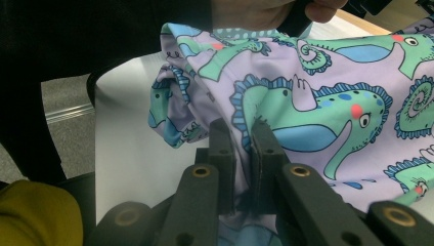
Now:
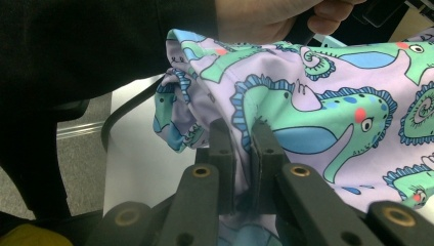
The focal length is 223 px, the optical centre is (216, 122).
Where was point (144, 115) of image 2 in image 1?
[129, 67]
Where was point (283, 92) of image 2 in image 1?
moved
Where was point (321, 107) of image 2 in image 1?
moved
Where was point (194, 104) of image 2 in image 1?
moved
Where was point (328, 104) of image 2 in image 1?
moved
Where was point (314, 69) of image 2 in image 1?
moved
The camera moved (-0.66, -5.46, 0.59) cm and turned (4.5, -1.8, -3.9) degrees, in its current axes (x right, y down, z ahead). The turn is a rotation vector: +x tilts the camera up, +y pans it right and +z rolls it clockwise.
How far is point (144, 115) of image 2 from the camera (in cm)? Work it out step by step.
Match in image 1: (129, 67)
Lens distortion: small
Without the rotation = (129, 67) rotated by (-4.5, 1.8, 3.9) degrees = (142, 80)
Shift in y = 80 − 115 = -35 px
Pixels from centre = 80 − 122 = -42 px
Depth = (focal length × move down − pixels from centre × move ahead) ÷ shift = (223 × (-5.46) − (-42) × 0.59) ÷ (-35) = (-1217.58 − (-24.78)) ÷ (-35) = -1192.8 ÷ (-35) = 34.1 cm
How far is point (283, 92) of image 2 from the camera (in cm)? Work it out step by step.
Match in image 1: it moved, so can't triangulate
Depth by eye ≈ 11.5 cm
